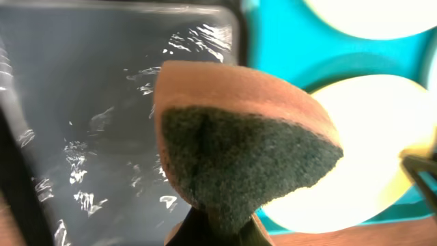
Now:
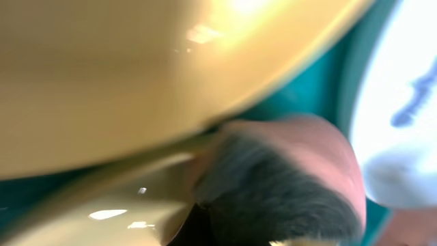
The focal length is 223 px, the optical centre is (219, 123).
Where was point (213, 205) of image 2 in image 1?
on the gripper
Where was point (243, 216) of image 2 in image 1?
on the gripper
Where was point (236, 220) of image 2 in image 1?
on the gripper
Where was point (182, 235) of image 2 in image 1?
on the gripper
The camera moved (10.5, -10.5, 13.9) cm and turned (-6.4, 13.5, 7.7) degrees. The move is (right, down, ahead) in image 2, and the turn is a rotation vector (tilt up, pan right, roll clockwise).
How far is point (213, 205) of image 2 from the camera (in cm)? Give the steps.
In image 1: it moves with the camera, so can't triangulate
Depth by eye ≈ 7.9 cm
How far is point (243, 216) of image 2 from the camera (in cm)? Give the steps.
In image 1: it moves with the camera, so can't triangulate
Depth by eye ≈ 7.2 cm
